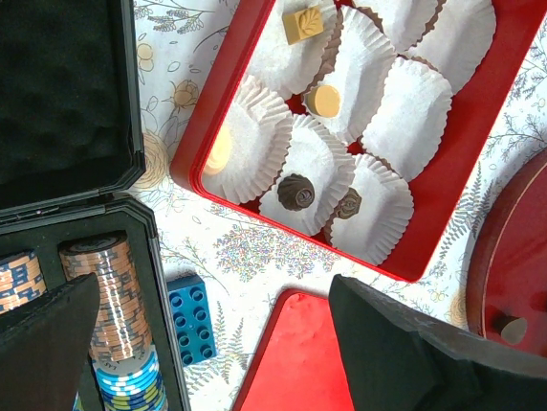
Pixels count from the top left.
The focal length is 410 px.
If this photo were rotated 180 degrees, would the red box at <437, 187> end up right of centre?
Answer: No.
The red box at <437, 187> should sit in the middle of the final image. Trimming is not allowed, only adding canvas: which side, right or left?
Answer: Right.
